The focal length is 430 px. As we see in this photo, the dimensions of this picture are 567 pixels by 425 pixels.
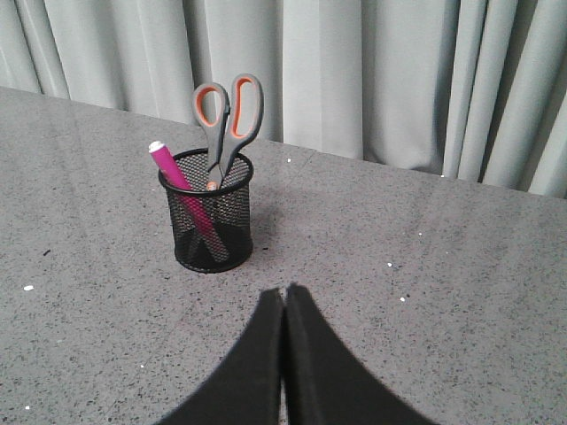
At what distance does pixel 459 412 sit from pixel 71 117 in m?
0.704

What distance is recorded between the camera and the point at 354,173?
1.993 feet

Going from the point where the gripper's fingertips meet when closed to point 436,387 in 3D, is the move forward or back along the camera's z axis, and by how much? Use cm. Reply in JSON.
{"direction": "forward", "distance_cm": 21.5}

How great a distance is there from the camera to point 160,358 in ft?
1.140

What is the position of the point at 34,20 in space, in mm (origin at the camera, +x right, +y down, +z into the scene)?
(-419, -303, 725)

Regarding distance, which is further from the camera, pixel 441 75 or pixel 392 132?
pixel 392 132

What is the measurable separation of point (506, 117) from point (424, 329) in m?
0.344

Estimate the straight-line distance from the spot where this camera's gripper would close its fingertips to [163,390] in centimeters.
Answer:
25.1

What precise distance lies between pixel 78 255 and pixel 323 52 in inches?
15.44

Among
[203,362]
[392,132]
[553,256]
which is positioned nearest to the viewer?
[203,362]

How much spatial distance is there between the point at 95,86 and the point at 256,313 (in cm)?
77.6

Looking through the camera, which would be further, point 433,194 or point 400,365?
point 433,194

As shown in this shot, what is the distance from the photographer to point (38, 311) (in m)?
0.384

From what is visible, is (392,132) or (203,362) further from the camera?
(392,132)

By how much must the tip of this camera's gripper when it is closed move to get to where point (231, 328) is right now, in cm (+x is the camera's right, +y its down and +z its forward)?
(-4.8, 7.7, 25.7)

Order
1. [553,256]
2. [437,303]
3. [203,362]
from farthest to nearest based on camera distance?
[553,256], [437,303], [203,362]

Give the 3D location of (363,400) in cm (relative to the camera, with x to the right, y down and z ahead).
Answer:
(1.1, 2.9, 6.5)

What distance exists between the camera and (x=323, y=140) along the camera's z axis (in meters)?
0.652

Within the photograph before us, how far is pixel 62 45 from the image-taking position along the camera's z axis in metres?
0.737

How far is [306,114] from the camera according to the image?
647 mm

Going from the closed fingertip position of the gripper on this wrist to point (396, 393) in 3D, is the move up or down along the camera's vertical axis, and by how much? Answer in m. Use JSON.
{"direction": "down", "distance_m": 0.111}

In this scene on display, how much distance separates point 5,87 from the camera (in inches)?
33.24

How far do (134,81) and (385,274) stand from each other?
561 mm

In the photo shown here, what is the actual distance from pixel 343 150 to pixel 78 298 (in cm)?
41.3

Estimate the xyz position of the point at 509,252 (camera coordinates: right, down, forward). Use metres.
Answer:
(0.241, 0.054, 0.472)

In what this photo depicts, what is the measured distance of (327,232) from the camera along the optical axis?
0.495 meters

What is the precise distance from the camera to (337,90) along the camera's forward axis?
23.97 inches
